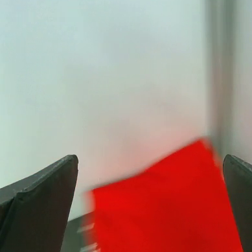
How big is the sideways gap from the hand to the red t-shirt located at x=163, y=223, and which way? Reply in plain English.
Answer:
Roughly 2.0 centimetres to the right for the red t-shirt located at x=163, y=223.
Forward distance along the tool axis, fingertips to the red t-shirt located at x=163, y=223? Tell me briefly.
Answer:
About 7.3 centimetres, forward only.
